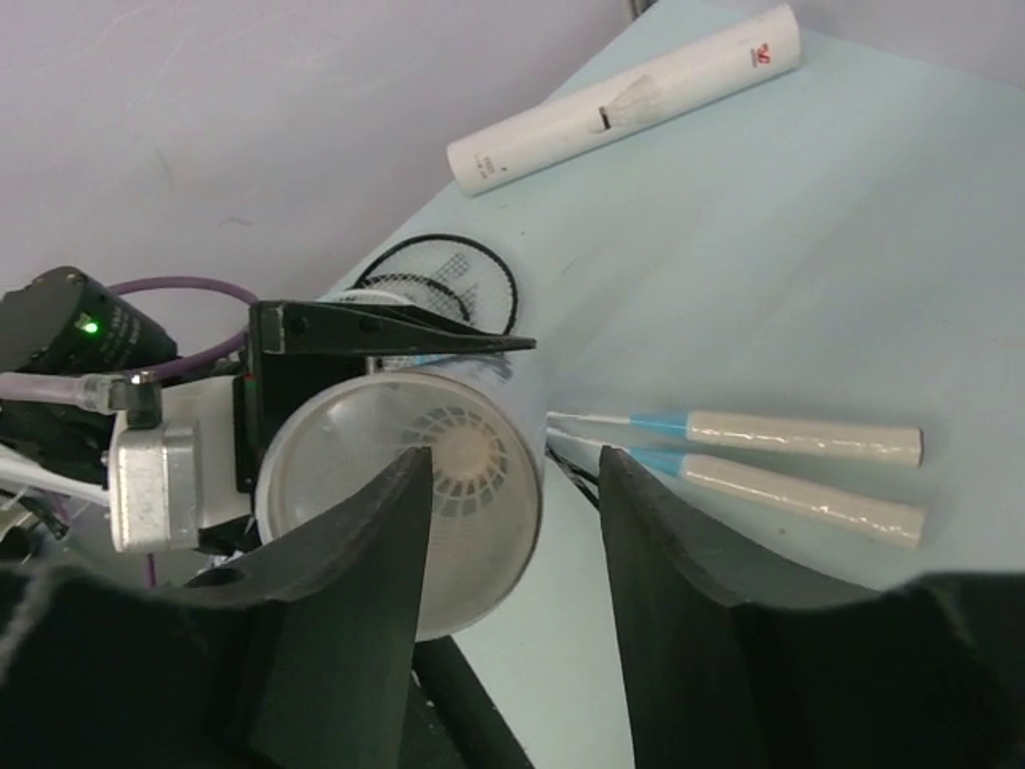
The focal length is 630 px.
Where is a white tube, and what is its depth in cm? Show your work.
Pixel: (753, 52)
Edges: (455, 174), (799, 32)
Span in the image = sqrt((799 - 455)^2 + (174 - 32)^2) = 372 px
True span ≈ 38.9 cm
Distance from the camera = focal length * true span / span in the image = 630 * 38.9 / 372 = 65.9 cm
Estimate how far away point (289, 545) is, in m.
0.088
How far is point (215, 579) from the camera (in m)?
0.074
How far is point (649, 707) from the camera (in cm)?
9.8
